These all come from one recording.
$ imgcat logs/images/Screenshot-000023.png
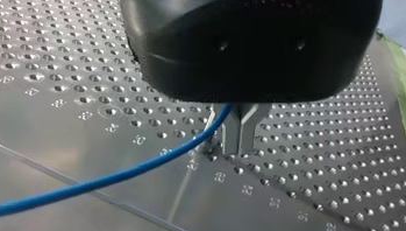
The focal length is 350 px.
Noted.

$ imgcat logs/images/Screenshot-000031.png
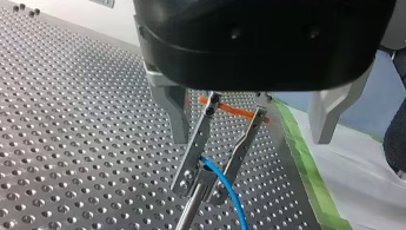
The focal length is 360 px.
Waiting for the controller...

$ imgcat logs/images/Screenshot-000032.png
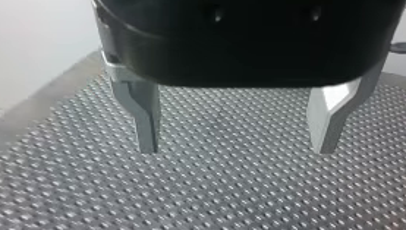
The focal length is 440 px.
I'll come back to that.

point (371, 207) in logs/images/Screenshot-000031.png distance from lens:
517 millimetres
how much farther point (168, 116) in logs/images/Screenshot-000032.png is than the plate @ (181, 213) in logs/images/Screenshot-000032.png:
174 millimetres
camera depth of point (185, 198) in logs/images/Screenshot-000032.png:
509 millimetres
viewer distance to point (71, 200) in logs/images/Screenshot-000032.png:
489 millimetres
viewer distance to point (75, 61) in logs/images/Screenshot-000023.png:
291 millimetres
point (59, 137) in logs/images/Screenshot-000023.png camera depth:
218 millimetres
